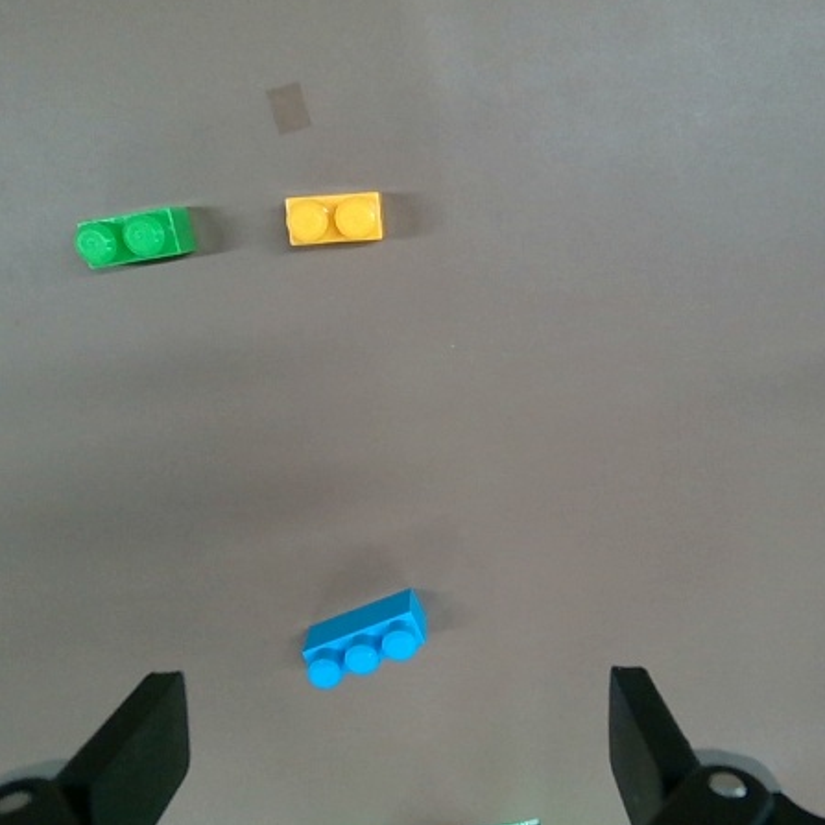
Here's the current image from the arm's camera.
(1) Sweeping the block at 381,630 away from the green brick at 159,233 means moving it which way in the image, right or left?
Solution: right
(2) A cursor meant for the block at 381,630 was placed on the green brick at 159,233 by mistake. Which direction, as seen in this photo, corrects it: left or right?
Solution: right
